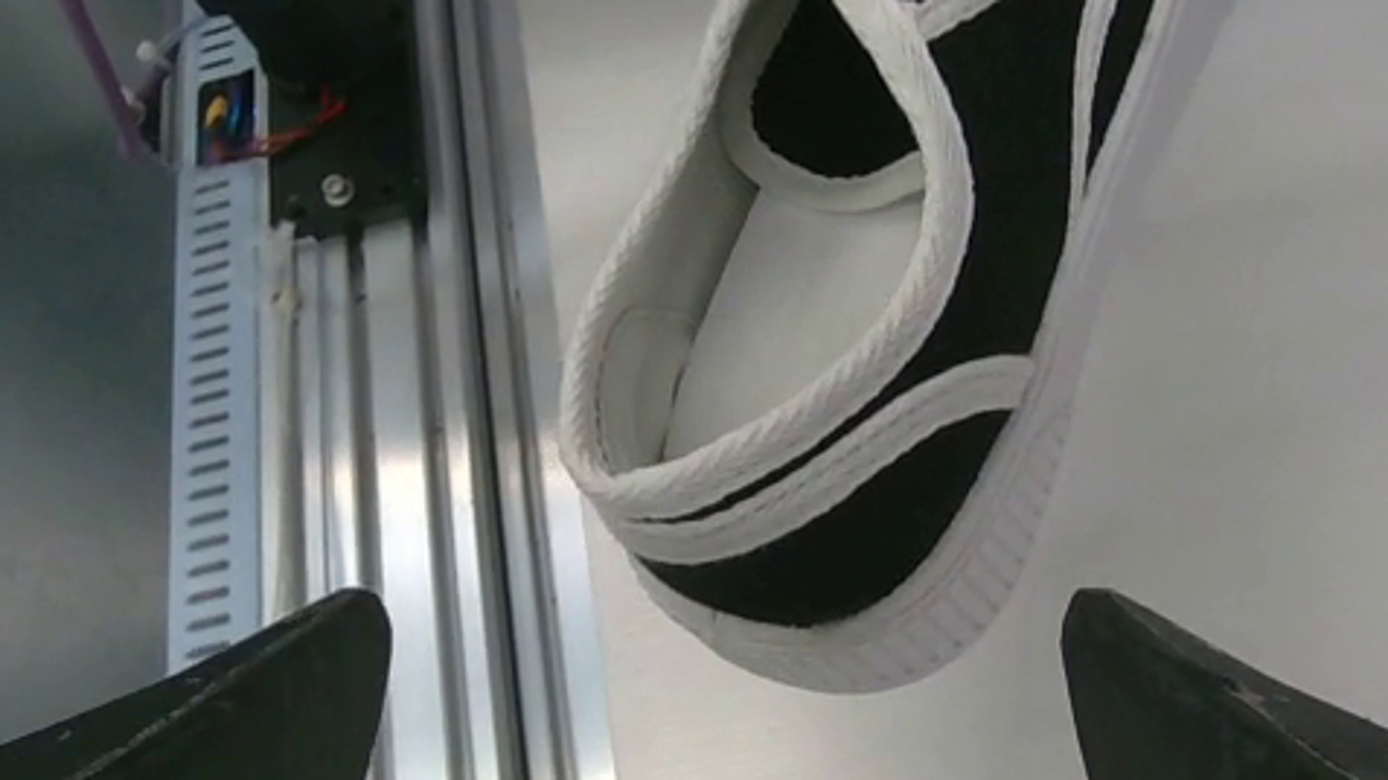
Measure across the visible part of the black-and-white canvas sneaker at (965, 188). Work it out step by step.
True span ≈ 7.8 cm
Edge pixels: (696, 88), (1113, 243)
Span in pixels = √((1113 - 696)² + (243 - 88)²) = 445 px
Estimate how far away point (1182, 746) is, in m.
0.111
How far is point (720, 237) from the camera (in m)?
0.216
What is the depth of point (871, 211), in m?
0.208
